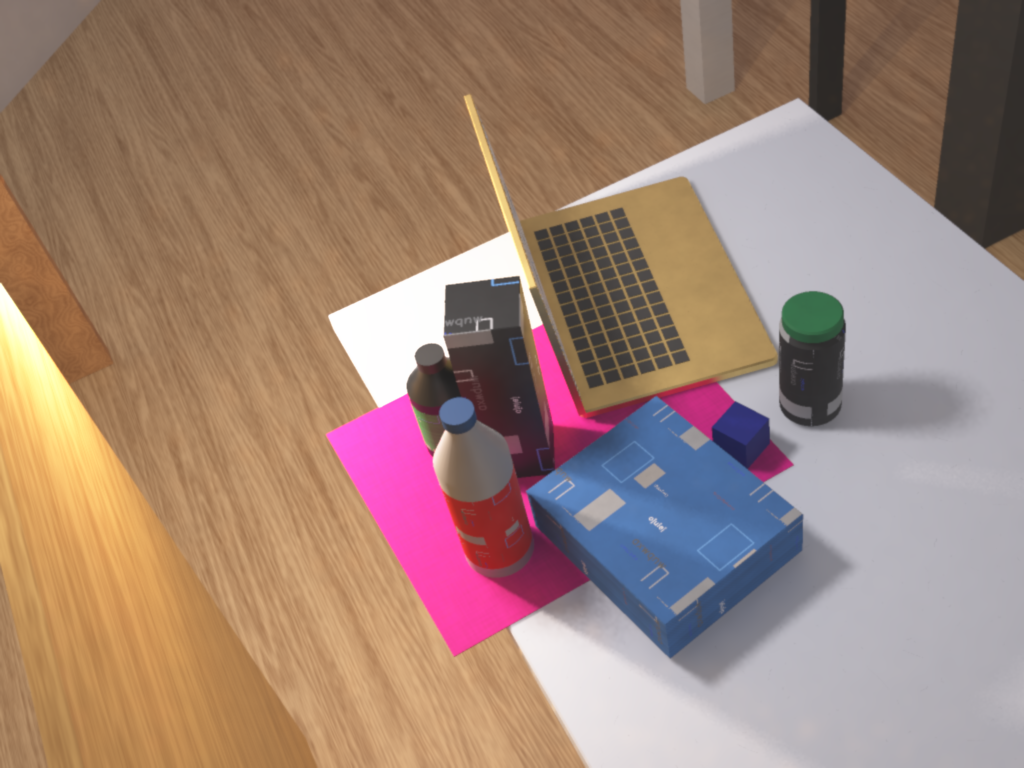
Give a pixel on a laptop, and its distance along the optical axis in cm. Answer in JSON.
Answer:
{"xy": [634, 293], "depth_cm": 137.7}

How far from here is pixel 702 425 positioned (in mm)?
1256

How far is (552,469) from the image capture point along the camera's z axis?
4.067ft

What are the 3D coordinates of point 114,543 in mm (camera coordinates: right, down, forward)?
(-382, 153, 1176)

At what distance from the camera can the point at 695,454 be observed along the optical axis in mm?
1158

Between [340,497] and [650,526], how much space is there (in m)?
1.334

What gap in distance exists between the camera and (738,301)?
1344 mm

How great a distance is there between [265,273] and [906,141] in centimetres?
148.9

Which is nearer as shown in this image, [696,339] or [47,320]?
[696,339]

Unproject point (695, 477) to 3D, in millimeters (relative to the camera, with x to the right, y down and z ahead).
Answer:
(171, 87, 1141)

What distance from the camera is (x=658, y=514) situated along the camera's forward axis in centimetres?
112.1

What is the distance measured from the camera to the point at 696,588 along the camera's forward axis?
106.5cm

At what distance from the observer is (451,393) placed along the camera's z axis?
1.207 m

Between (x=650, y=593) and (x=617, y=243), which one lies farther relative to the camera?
(x=617, y=243)

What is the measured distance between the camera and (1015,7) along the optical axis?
2.090 meters

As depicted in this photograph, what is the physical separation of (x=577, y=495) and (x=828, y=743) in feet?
1.015

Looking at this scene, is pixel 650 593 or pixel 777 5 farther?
pixel 777 5

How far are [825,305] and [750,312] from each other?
18.5cm
